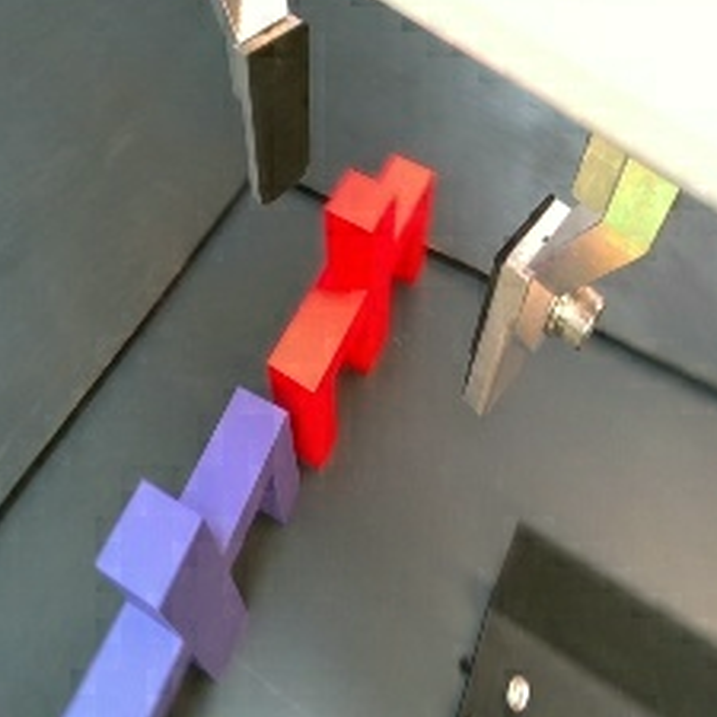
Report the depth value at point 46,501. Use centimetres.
Approx. 30.1 cm
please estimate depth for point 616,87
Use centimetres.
Approx. 6.2 cm
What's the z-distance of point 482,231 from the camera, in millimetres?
Approx. 381 mm
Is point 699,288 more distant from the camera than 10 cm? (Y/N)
Y
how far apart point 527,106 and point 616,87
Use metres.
Approx. 0.331 m
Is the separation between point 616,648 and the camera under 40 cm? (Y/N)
Y
